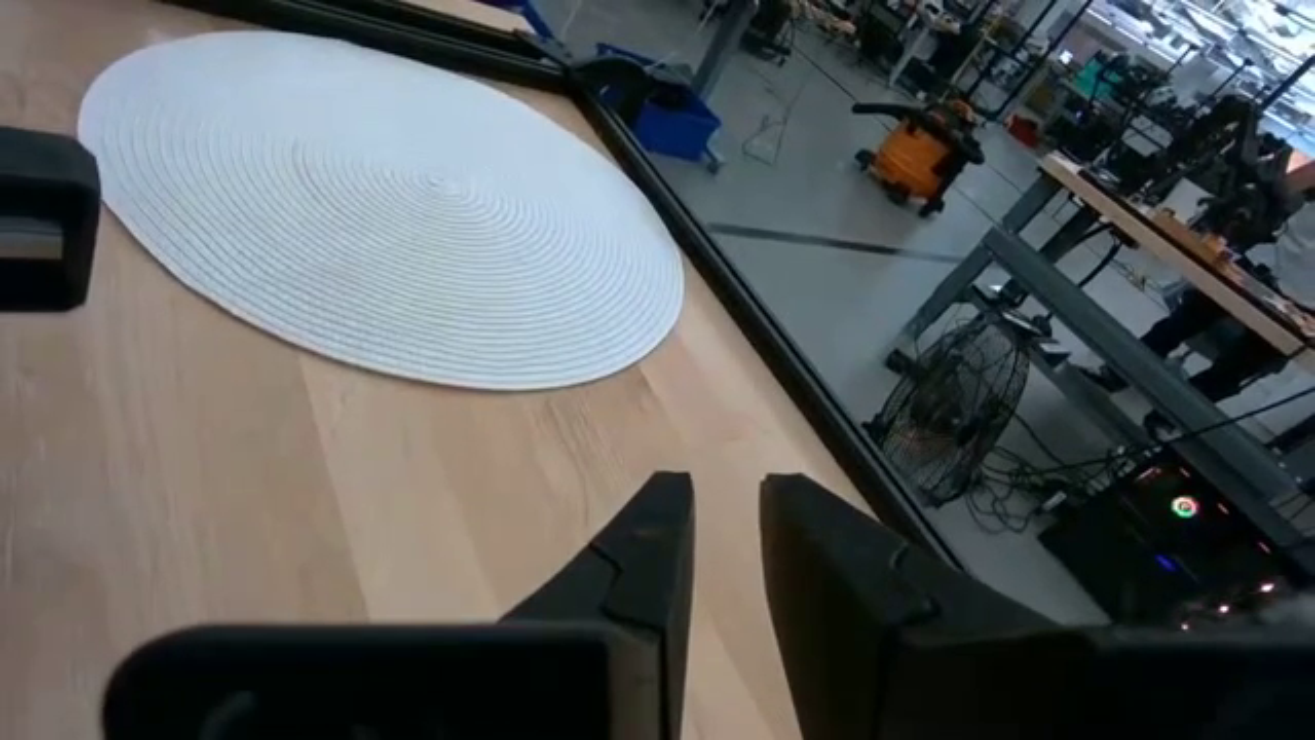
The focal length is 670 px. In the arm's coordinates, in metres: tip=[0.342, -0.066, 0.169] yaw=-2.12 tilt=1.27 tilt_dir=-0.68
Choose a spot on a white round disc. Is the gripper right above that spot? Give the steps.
White round disc: pixel (391, 208)
Where the gripper would land: below the picture
Offset right in the picture ≈ -0.124 m
Offset up in the picture ≈ 0.308 m
Picture right, in the arm's axes = (cos(yaw), sin(yaw)) = (cos(-2.12), sin(-2.12)) = (-0.522, -0.853)
Picture up, in the arm's axes = (-sin(yaw), cos(yaw)) = (0.853, -0.522)
Move = offset right × picture right + offset up × picture up = -0.124 × (-0.522, -0.853) + 0.308 × (0.853, -0.522) = (0.327, -0.055) m
Goal = tip + move = (0.342, -0.066) + (0.327, -0.055) = (0.669, -0.121) m
Length of the move = √(0.327² + (-0.055)²) = 0.332 m
Lined up (within 0.02 m)? 0.332 ≥ 0.02, so no
